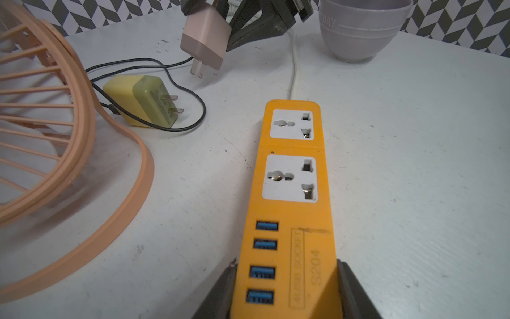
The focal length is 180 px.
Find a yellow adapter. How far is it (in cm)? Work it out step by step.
Location: (139, 92)
Opposite edges: (131, 113), (158, 77)
Apparent size = √((158 − 131)² + (113 − 77)²) = 45 px
Real size ≈ 4.5 cm
Depth = focal length × real size ÷ apparent size = 180 × 4.5 ÷ 45 = 18.0 cm
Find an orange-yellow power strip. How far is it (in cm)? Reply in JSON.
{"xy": [287, 273], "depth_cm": 8.5}
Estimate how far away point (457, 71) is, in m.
0.256
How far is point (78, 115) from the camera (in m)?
0.114
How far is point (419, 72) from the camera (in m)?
0.255
